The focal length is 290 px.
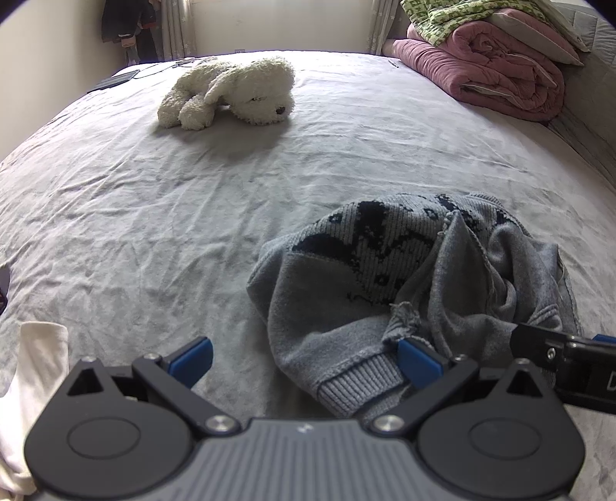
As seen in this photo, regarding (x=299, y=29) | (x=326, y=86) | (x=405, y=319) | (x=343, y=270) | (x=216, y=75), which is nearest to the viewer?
(x=405, y=319)

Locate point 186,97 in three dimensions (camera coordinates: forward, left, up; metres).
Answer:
(0.440, 0.223, 0.327)

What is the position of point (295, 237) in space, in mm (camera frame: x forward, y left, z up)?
(197, 6, 22)

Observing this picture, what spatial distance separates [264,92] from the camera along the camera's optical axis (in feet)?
1.301

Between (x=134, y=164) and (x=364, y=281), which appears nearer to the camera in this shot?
(x=364, y=281)

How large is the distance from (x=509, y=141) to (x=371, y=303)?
607 mm

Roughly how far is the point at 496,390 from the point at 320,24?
2461 millimetres

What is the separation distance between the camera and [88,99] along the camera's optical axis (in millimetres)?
768

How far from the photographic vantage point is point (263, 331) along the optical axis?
0.201m

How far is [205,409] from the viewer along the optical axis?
0.064m

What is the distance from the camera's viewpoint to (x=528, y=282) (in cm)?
18.1

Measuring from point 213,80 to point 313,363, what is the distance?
507mm

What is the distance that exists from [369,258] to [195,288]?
0.138 m

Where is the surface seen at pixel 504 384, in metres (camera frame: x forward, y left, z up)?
(0.067, -0.061, -0.034)

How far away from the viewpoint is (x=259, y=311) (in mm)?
202

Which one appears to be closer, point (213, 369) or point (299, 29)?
point (213, 369)

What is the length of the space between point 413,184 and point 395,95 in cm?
43.9

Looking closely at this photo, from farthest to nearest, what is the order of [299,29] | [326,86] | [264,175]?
[299,29], [326,86], [264,175]

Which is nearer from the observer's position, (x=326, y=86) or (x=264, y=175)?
(x=264, y=175)

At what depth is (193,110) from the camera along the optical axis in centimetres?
40.2

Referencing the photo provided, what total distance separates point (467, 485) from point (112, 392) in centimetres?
9.1

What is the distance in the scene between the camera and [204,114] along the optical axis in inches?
16.04

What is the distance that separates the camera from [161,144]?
1.293 ft
